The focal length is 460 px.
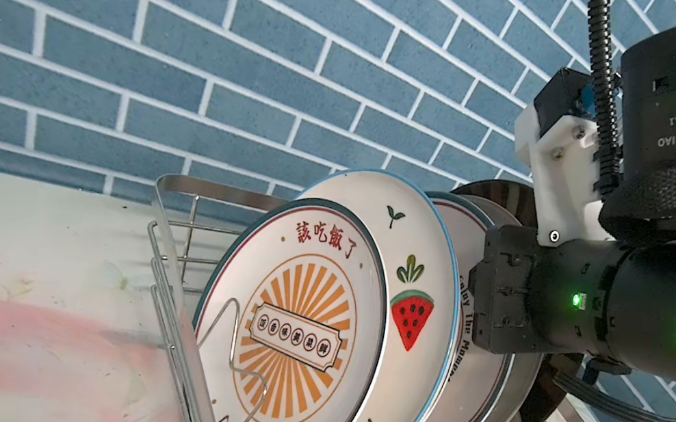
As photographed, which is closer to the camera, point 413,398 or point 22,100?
point 413,398

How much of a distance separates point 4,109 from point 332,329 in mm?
368

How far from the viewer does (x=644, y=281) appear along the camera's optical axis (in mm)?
166

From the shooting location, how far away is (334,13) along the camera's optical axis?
0.52 metres

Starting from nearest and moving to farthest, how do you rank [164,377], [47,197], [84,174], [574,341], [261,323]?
[574,341], [261,323], [164,377], [47,197], [84,174]

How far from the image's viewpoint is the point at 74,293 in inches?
16.12

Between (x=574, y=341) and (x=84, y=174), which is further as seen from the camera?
(x=84, y=174)

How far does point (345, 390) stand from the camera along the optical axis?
0.27 meters

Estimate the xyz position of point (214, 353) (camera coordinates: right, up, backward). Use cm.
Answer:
(-9.0, -10.1, -35.5)

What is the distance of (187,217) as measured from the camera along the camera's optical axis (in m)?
0.56

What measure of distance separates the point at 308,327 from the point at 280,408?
5.2 centimetres

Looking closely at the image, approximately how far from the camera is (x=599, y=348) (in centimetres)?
19.0

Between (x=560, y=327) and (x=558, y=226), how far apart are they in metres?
0.06

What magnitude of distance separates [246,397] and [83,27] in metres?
0.33

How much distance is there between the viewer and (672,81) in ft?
0.49

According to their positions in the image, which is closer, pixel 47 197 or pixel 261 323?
pixel 261 323

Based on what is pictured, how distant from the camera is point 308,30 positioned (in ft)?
1.72

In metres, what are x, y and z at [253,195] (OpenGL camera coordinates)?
(-0.066, 0.006, -0.419)

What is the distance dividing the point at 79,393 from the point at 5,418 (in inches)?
1.57

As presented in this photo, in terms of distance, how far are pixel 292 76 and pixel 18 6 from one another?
0.21m

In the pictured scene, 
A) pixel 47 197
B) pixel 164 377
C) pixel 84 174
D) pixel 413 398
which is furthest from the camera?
pixel 84 174

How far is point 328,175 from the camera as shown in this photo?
0.62 metres

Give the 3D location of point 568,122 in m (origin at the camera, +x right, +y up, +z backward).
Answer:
(0.126, 0.045, -0.246)
